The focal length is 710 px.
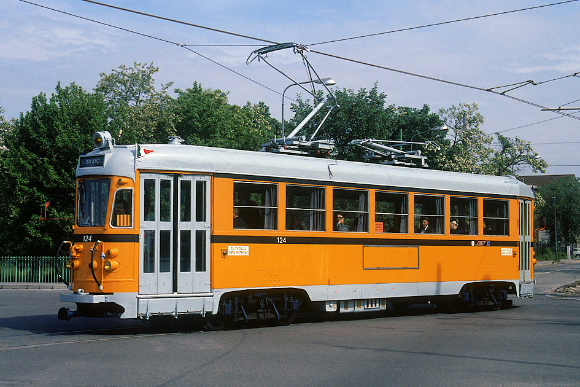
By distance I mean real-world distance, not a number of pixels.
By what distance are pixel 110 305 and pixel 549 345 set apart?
694 cm

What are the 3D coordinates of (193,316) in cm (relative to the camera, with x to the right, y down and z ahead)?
(-185, 233, 1350)

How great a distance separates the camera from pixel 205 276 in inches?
481

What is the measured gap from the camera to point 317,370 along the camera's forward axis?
857cm

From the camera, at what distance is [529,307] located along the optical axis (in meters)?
18.6

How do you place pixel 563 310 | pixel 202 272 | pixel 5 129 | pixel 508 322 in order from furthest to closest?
pixel 5 129
pixel 563 310
pixel 508 322
pixel 202 272

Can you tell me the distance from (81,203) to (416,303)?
32.1 ft

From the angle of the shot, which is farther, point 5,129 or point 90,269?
point 5,129

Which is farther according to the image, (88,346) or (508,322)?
(508,322)

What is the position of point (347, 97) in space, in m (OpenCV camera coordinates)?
(3.76, -6.22, 46.27)

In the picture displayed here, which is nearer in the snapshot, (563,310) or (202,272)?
(202,272)

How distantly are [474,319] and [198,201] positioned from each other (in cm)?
669

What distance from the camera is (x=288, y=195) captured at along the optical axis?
1359 cm

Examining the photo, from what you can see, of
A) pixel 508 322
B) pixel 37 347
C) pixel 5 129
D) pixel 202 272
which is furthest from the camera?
pixel 5 129

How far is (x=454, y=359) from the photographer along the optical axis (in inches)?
373

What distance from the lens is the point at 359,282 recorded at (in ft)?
48.0

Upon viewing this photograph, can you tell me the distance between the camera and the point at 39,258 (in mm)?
29179

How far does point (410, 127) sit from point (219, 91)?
51.0ft

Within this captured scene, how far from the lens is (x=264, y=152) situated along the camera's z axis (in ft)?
45.7

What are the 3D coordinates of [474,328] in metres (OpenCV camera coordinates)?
(3.40, 2.50, 13.20)

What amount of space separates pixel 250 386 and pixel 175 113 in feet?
134

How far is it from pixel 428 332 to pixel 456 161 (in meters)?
43.9

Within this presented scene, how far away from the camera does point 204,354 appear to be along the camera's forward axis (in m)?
9.84
